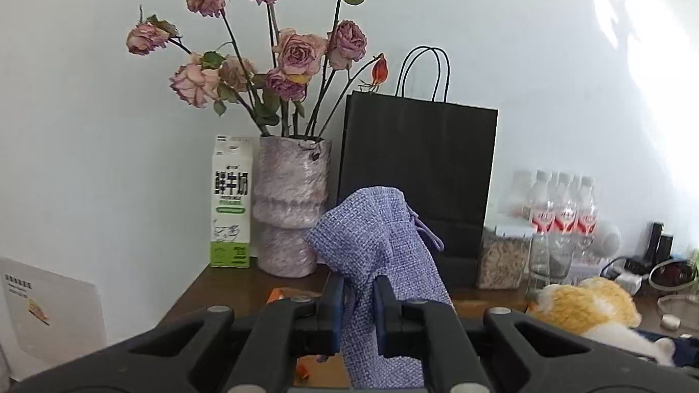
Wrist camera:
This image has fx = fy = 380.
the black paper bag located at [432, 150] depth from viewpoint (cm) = 63
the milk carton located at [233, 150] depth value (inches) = 25
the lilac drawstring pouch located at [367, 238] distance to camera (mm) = 158
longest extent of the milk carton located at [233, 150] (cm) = 23
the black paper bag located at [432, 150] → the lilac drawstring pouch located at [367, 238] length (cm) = 49
